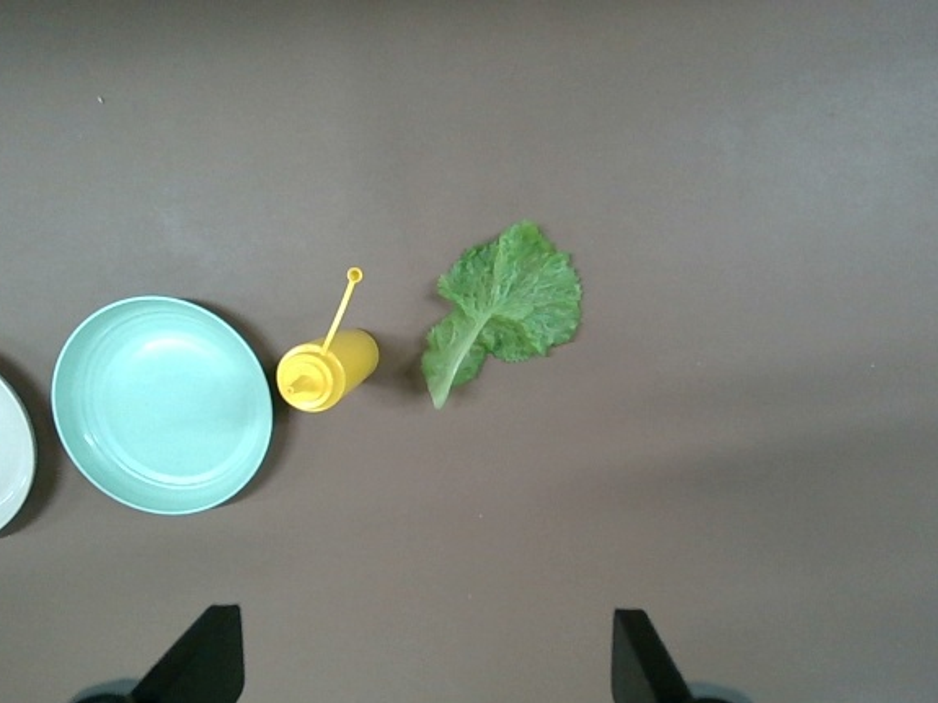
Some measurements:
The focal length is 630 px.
### Splitting the picture with one vertical line so the green lettuce leaf and the yellow squeeze bottle at (325, 367) land on different sides, which side gets the yellow squeeze bottle at (325, 367): right or left?
Left

### Which way, left or right in the camera's view, would the green lettuce leaf move if kicked on the side turned away from the yellow squeeze bottle at (325, 367)?
Left

